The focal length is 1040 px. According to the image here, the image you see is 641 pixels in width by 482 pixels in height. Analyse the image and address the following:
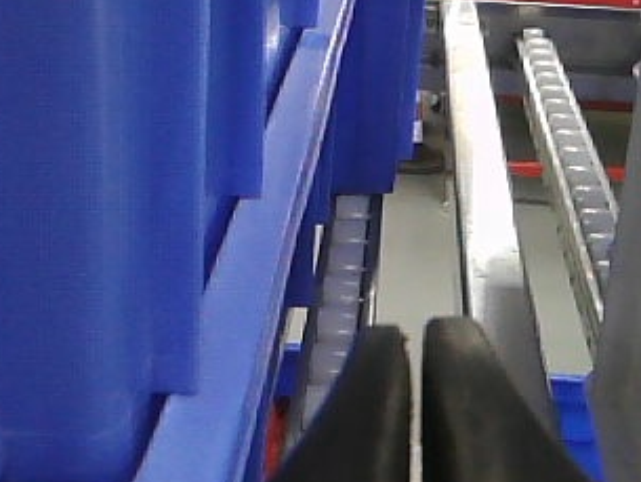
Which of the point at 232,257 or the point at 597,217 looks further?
the point at 597,217

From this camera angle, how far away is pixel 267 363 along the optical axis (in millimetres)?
295

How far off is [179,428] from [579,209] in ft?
1.749

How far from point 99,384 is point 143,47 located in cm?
6.2

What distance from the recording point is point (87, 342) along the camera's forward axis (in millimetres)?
195

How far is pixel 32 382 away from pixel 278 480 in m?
0.123

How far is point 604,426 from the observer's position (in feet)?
1.534

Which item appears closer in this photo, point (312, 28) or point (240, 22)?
point (240, 22)

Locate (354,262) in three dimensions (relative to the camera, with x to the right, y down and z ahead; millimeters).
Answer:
(20, 13, 638)

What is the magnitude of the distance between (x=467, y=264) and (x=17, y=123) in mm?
447

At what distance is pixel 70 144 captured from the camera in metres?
0.180

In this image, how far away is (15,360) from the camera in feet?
0.648

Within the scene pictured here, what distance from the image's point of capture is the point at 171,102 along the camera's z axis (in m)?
0.202

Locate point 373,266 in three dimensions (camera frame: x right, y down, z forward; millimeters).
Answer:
(32, 16, 644)

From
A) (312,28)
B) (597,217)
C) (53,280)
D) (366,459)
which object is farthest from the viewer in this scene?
(597,217)

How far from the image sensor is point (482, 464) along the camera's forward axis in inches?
3.42

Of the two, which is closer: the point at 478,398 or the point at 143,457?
the point at 478,398

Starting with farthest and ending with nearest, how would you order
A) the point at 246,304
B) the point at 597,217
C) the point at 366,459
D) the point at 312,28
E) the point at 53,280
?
the point at 597,217 → the point at 312,28 → the point at 246,304 → the point at 53,280 → the point at 366,459

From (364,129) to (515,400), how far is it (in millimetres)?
602

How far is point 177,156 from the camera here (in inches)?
8.11

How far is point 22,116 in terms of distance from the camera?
17.8 centimetres

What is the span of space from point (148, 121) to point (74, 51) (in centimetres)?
3.0

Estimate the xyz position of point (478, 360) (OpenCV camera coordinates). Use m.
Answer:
(0.016, 0.012, 0.105)
